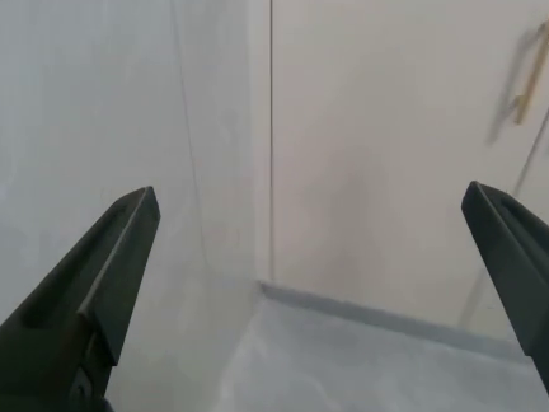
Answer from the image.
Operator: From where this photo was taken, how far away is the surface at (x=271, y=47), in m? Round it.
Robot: 0.62
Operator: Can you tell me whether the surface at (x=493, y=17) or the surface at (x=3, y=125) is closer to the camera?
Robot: surface at (x=3, y=125)
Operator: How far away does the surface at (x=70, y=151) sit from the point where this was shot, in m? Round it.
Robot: 0.36
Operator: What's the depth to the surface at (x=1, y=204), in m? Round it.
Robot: 0.31
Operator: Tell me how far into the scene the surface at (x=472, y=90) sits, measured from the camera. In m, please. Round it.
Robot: 0.55
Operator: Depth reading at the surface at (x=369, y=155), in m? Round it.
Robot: 0.66
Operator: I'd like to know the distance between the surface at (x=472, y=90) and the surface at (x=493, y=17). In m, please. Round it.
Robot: 0.09
